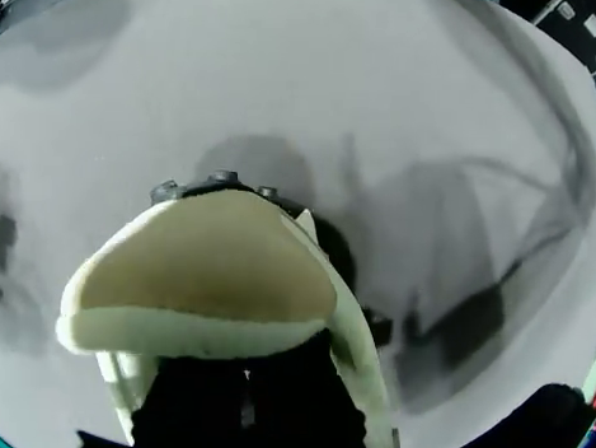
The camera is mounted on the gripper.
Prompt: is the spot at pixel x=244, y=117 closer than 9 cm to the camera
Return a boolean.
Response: False

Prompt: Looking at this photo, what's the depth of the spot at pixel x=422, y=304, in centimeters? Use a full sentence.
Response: The z-distance from the camera to the spot at pixel x=422, y=304 is 16 cm.

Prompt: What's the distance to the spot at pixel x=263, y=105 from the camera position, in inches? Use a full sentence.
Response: Along the camera's viewing axis, the spot at pixel x=263, y=105 is 6 in out.

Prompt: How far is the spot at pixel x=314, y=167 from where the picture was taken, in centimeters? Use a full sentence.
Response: The distance between the lens and the spot at pixel x=314, y=167 is 15 cm.

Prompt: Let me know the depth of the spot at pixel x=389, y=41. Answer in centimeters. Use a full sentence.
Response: The spot at pixel x=389, y=41 appears at a camera distance of 16 cm.

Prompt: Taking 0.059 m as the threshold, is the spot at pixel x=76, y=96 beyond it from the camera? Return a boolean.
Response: True

